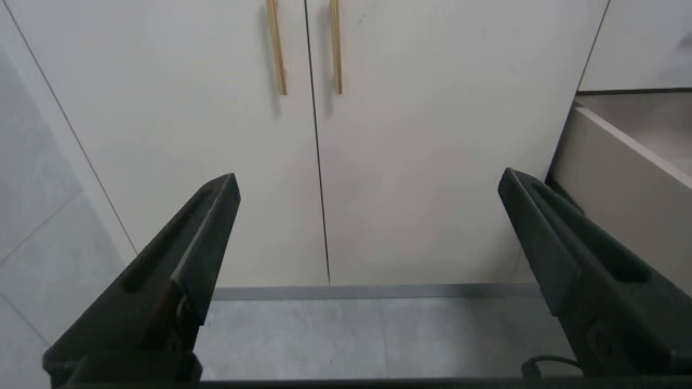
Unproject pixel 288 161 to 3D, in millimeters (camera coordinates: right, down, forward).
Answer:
(-91, -62, 568)

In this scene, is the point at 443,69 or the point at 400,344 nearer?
the point at 443,69

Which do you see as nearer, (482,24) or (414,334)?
(482,24)

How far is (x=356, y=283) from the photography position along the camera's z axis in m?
0.744

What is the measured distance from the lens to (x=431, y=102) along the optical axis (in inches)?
20.08

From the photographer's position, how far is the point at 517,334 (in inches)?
29.67

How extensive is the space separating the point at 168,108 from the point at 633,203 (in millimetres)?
625

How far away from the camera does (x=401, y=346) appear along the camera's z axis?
74.1 centimetres

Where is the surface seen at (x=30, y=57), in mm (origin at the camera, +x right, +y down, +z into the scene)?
(-425, -193, 475)

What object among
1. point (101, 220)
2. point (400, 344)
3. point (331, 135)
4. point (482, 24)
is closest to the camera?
point (482, 24)

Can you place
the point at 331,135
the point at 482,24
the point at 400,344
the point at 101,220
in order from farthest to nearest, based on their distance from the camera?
the point at 400,344 → the point at 101,220 → the point at 331,135 → the point at 482,24

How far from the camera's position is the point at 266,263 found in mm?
705

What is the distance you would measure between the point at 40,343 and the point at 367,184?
1.828 feet

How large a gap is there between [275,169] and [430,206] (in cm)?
27.5

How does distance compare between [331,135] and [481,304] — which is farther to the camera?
[481,304]

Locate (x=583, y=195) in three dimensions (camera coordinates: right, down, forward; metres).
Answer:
(0.347, -0.008, 0.513)

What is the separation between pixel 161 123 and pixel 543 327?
83.8cm

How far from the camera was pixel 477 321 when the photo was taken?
2.553 feet

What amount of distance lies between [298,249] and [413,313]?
1.024ft

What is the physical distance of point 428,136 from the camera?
0.543 metres

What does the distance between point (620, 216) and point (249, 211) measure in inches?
21.54

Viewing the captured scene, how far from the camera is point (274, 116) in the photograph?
52.1 centimetres

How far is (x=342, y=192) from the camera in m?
0.605
